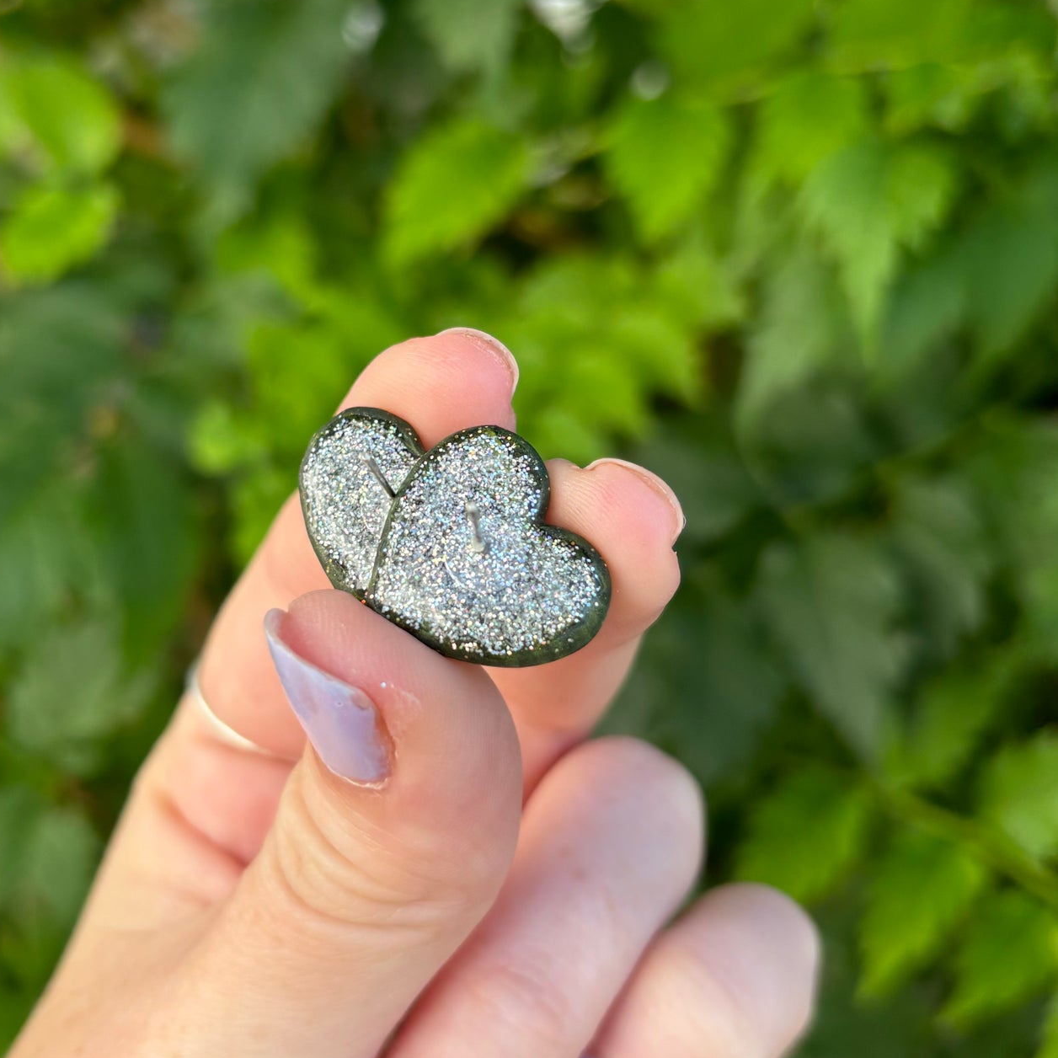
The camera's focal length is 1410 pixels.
| the heart-shaped stud earring near column 452, row 539 length estimate | 0.030 m |
| the heart-shaped stud earring near column 452, row 539 range from camera | 0.124 m |
